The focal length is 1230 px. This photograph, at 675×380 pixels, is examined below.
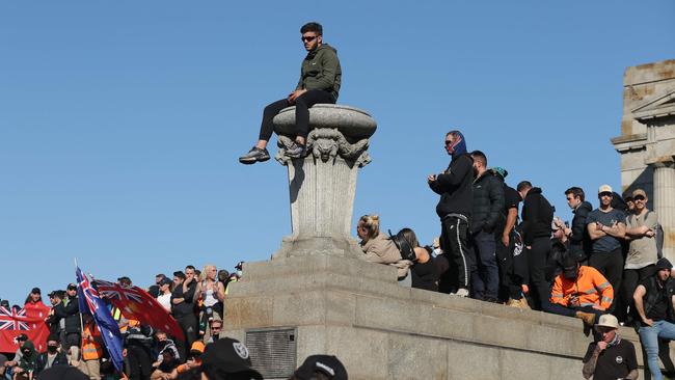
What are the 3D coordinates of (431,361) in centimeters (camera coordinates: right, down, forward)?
(97, 177, 1268)

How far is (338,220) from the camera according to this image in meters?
12.9

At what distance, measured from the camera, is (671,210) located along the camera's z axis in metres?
32.5

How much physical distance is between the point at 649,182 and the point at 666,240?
11.8 feet

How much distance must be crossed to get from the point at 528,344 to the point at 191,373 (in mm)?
7649

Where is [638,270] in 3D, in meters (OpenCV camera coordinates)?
(3.96, 1.06, 16.19)

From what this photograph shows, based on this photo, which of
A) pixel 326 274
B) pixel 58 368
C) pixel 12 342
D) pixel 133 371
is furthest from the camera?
pixel 12 342

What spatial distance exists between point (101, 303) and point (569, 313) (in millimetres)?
7277

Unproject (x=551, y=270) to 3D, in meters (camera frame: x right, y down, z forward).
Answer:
(2.80, 1.05, 16.06)

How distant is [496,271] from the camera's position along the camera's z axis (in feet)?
48.4

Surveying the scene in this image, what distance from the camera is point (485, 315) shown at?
13812 millimetres

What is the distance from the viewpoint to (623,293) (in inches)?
637

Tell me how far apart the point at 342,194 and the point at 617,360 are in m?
3.70

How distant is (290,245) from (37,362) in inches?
382

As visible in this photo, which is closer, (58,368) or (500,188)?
(58,368)

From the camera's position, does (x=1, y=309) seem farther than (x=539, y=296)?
Yes

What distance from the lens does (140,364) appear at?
1884cm

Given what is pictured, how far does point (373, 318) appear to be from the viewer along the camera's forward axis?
12258 mm

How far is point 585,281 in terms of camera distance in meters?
15.6

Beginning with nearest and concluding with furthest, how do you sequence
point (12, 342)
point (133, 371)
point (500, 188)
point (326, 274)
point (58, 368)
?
point (58, 368) < point (326, 274) < point (500, 188) < point (133, 371) < point (12, 342)

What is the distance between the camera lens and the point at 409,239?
48.5 ft

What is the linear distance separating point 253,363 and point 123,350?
7.20 meters

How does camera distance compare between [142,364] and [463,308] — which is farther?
[142,364]
